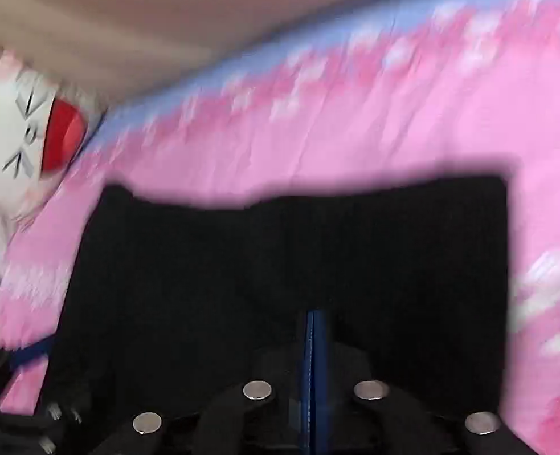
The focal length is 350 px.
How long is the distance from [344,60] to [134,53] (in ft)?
1.30

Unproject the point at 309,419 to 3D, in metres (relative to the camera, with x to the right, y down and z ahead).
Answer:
(0.006, 0.043, 0.072)

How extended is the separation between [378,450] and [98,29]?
67.0 centimetres

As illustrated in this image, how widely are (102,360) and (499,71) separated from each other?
0.38m

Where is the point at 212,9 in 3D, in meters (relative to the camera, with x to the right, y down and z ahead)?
(-0.101, -0.297, 0.415)

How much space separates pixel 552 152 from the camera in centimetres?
16.8

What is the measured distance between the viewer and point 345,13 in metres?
0.42

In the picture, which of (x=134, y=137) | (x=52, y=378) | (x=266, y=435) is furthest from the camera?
(x=134, y=137)

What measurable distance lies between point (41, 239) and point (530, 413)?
2.416 feet

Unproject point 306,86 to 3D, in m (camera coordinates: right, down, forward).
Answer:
(0.026, -0.155, 0.366)

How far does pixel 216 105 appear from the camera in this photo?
0.46 m

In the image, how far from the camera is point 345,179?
247 millimetres

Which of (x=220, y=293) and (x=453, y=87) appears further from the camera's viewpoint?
(x=453, y=87)

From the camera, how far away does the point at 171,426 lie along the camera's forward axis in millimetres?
68

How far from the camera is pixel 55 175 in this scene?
0.72 m

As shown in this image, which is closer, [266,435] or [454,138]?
[266,435]

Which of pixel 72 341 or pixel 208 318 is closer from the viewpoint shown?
pixel 208 318

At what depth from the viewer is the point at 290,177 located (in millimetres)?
281

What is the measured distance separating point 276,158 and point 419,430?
27.1 centimetres

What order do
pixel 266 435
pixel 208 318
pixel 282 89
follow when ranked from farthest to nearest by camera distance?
1. pixel 282 89
2. pixel 208 318
3. pixel 266 435

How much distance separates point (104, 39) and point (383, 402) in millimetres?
665

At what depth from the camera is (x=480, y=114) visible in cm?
21.7

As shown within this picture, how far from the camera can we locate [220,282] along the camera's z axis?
20.4cm
